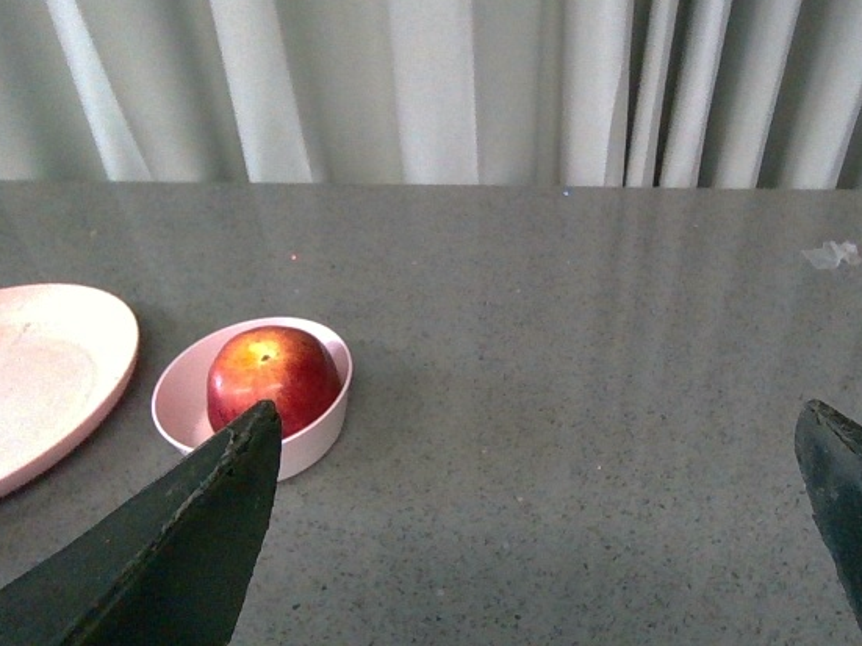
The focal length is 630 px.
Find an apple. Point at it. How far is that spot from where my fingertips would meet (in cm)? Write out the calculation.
Where the fingertips would meet: pixel (535, 418), depth: about 10.0 cm
Apple: pixel (279, 363), depth: about 36.2 cm
Forward = object depth - fingertip depth = 36.2 - 10.0 = 26.2 cm
Right of the fingertips: about -12.9 cm
Down from the fingertips: about 2.7 cm
Distance = sqrt(forward^2 + right^2 + down^2) = sqrt(26.2^2 + (-12.9)^2 + 2.7^2) = 29.3 cm
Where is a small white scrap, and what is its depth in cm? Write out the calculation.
Position in the image: (828, 255)
Edge pixels: (804, 254), (859, 254)
Apparent span = 859 - 804 = 55 px
Actual span: about 5.3 cm
Distance from the camera = focal length * actual span / apparent span = 630 * 5.3 / 55 = 60.7 cm
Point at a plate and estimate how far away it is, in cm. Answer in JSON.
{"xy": [60, 340], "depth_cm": 48.8}
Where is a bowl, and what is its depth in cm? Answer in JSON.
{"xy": [182, 387], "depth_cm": 40.1}
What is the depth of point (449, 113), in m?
0.671
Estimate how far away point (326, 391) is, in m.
0.377
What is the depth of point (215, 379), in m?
0.364
